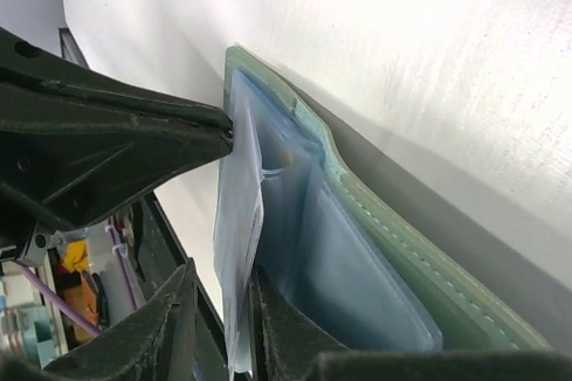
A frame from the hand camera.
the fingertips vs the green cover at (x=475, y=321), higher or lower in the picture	higher
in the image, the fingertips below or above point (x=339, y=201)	below
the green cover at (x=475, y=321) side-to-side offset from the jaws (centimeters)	5 right
